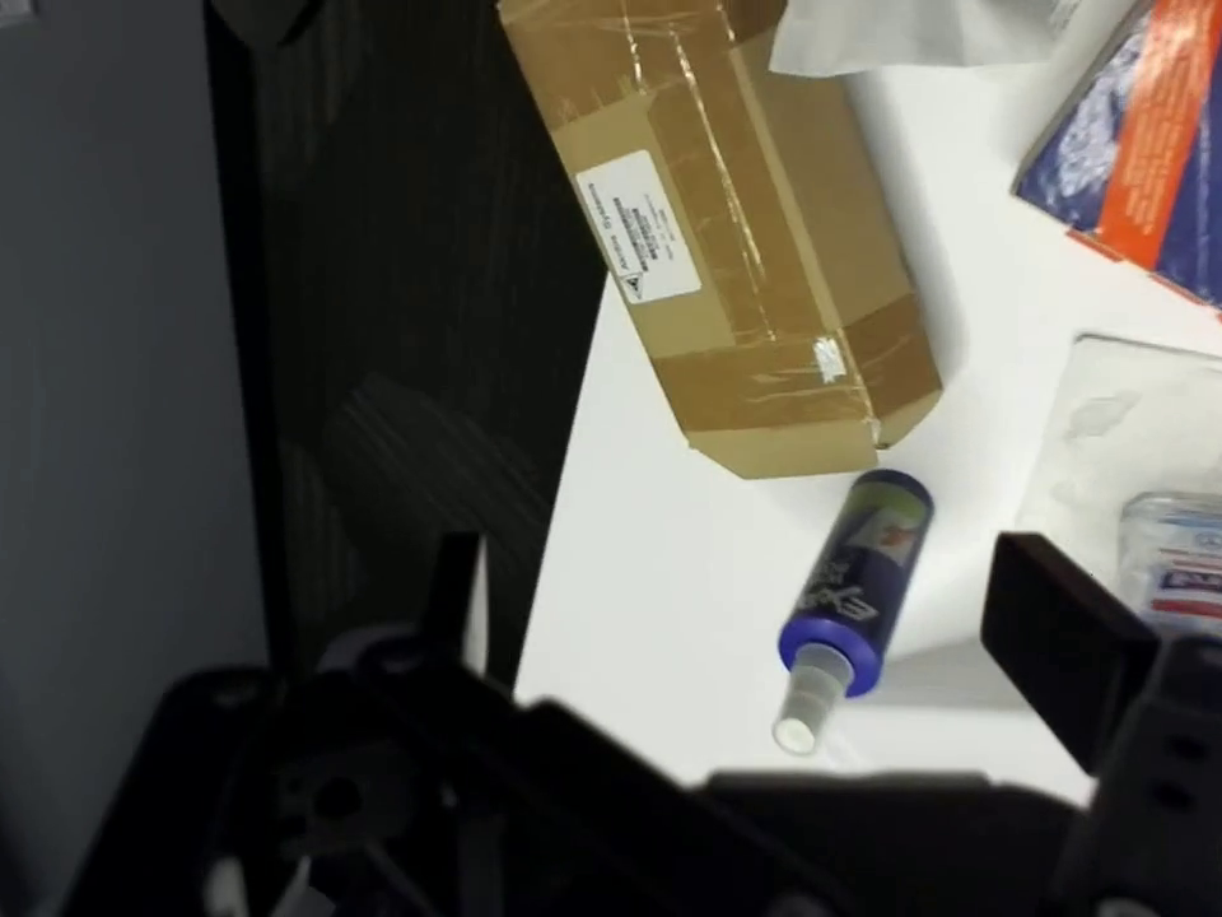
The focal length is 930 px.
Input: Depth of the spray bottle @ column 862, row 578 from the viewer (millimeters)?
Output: 485 mm.
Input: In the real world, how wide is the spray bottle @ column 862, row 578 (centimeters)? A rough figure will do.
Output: 5 cm.
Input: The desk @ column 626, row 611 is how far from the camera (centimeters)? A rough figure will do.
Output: 74 cm.
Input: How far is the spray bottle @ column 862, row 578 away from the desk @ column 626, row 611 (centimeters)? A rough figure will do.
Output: 28 cm.
